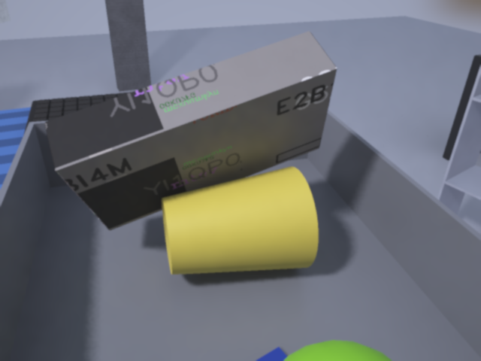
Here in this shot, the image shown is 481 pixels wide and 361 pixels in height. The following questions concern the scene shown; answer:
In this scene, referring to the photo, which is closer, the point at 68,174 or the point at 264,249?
the point at 68,174

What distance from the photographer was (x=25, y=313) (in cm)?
28.4

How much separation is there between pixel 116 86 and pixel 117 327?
8.700 ft

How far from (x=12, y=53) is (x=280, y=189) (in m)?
3.842

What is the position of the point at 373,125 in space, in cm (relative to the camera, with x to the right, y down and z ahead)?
(74.1, -30.4, 226.6)

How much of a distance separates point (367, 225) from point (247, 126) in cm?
17.2

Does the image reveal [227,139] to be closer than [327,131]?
Yes

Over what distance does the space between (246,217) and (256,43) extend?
392.6cm

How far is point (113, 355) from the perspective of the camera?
25.8 cm

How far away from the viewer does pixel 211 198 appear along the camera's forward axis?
0.285 metres

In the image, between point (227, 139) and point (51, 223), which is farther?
point (51, 223)

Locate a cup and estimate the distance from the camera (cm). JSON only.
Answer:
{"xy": [243, 225], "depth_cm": 27.7}

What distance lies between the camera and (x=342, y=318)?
0.287 metres

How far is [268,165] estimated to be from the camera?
0.331m

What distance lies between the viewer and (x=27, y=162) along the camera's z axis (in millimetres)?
349

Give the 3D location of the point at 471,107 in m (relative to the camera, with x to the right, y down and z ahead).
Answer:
(0.633, -0.201, 1.110)

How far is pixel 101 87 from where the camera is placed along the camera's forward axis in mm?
2724

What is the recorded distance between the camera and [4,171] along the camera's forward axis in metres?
0.456
